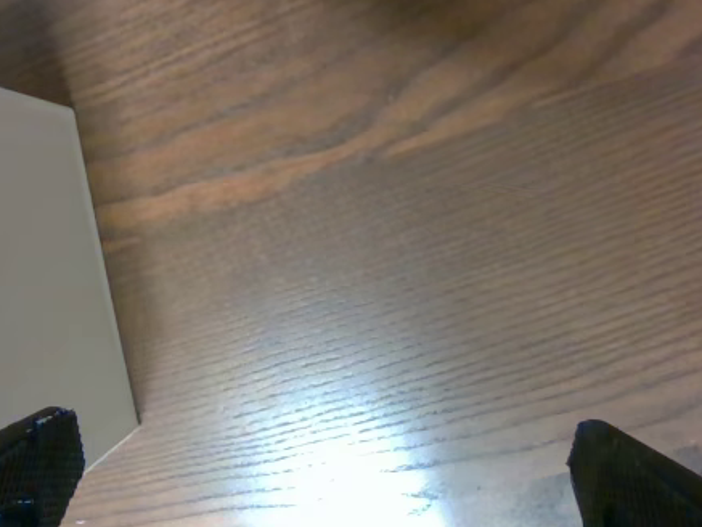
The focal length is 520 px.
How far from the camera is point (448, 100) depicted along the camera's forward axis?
0.855ft

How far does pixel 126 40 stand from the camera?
0.897ft

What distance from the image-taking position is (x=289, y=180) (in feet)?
0.894

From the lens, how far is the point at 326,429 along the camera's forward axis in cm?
28.5

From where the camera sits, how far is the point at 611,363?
26.6cm

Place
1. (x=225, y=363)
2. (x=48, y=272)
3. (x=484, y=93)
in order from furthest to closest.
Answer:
(x=225, y=363) → (x=484, y=93) → (x=48, y=272)

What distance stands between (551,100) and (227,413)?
0.235m

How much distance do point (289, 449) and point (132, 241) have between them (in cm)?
14.5

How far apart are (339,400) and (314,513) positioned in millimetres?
68

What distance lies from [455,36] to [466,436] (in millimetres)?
203

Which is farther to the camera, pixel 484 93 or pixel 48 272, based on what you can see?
pixel 484 93

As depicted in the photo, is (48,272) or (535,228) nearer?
(48,272)

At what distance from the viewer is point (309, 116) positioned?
0.268 meters

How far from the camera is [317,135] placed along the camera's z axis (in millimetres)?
269

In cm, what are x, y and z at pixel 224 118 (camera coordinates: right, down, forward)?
(-6.7, -7.7, 27.3)

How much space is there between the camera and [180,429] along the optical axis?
293mm

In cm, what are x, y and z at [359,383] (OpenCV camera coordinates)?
(0.4, 6.4, 28.0)

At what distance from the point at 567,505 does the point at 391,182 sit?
7.51 inches

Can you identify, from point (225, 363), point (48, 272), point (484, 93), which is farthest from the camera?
point (225, 363)

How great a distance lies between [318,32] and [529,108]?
11.1 centimetres

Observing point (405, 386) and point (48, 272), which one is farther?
point (405, 386)

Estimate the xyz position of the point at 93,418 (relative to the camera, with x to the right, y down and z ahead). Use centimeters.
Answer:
(-13.0, 7.8, 25.5)

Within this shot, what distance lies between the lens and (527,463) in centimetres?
27.5
